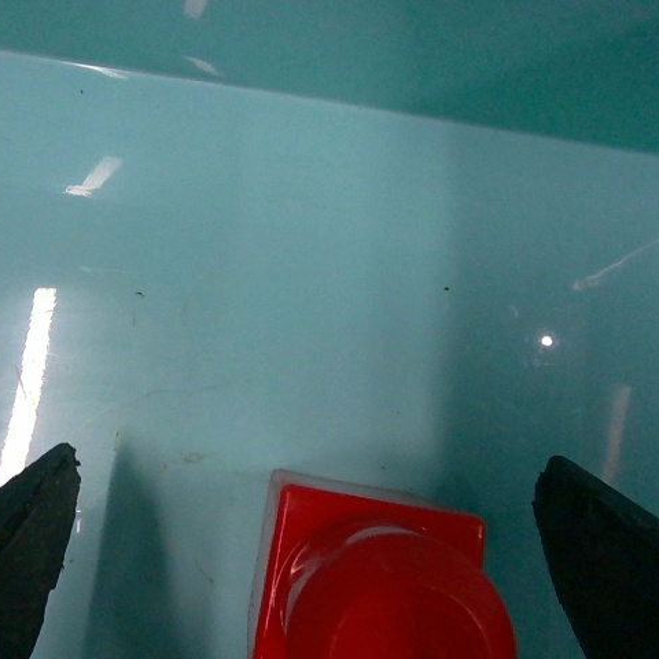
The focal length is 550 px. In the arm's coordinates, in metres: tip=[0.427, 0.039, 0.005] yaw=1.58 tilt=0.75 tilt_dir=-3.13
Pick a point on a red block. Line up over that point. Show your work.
Red block: at (376, 578)
Going straight down, the gripper lands at: (306, 466)
Gap right in the image ≈ 0.006 m
Gap up in the image ≈ -0.014 m
Image right, in the arm's axes = (cos(yaw), sin(yaw)) = (cos(1.58), sin(1.58)) = (-0.009, 1.000)
Image up, in the arm's axes = (-sin(yaw), cos(yaw)) = (-1.000, -0.009)
Move = gap right * image right + gap up * image up = 0.006 * (-0.009, 1.000) + (-0.014) * (-1.000, -0.009) = (0.014, 0.006) m
Target = tip + move = (0.427, 0.039) + (0.014, 0.006) = (0.441, 0.045) m
Distance to move = sqrt(0.014^2 + 0.006^2) = 0.015 m
Already lined up (within 0.02 m)? 0.015 < 0.02, so yes
